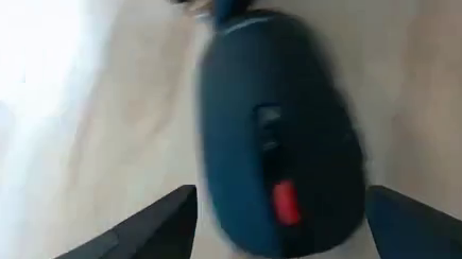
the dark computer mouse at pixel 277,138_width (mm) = 56
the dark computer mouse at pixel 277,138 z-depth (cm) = 12
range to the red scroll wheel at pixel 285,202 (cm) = 12
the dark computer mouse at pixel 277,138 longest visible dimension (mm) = 94
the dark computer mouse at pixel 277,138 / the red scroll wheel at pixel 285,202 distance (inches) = 1
